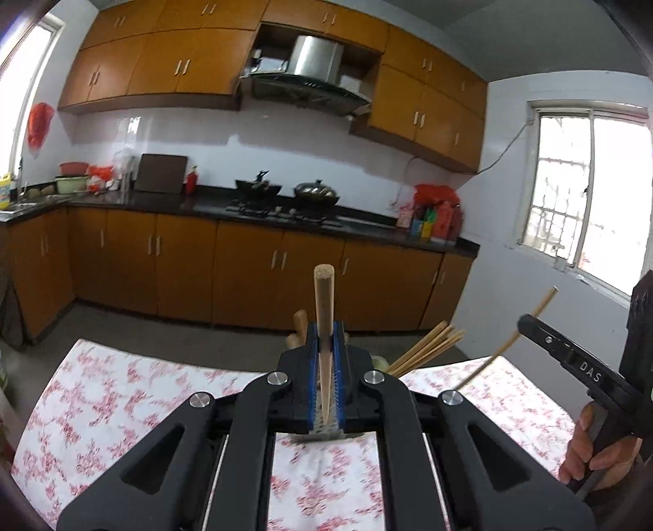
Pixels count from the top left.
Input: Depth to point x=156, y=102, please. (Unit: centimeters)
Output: 123.8
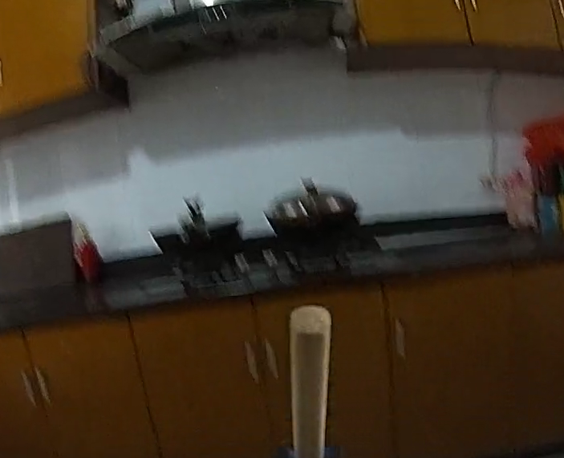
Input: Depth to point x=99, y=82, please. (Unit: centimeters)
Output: 164.3
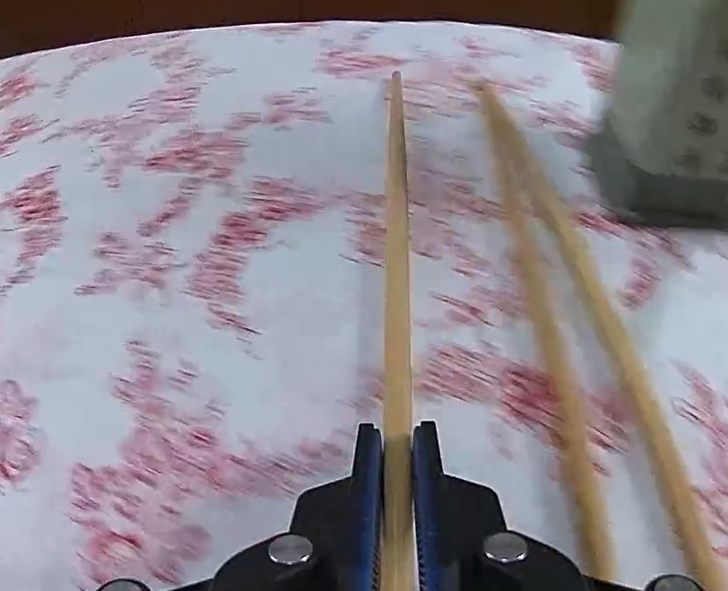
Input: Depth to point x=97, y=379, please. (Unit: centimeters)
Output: 14.3
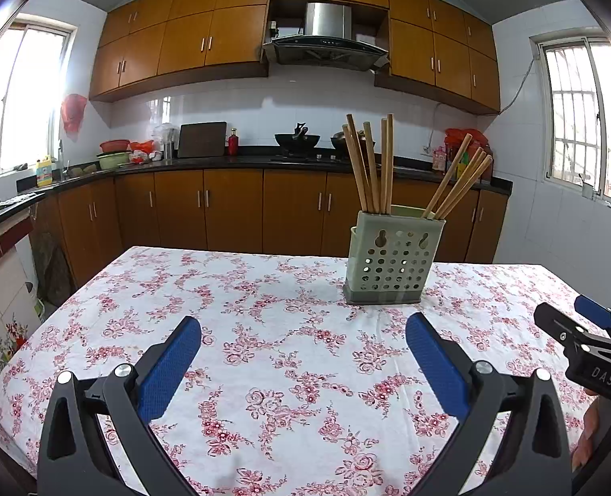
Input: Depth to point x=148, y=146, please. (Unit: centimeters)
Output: 170.7
